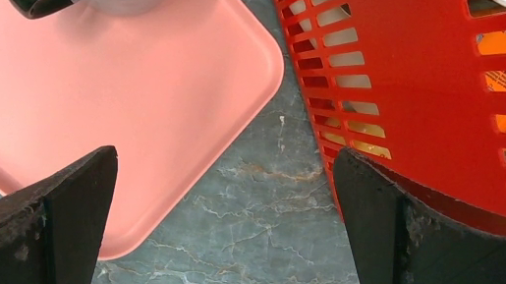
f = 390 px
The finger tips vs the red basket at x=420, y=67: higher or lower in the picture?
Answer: Lower
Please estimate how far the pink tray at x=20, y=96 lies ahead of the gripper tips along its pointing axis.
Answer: 0.095 m
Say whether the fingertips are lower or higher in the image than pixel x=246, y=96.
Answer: Lower
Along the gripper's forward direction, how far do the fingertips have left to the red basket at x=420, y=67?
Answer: 0.053 m
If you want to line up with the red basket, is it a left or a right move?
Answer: Right
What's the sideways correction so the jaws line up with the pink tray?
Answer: Left: 0.141 m
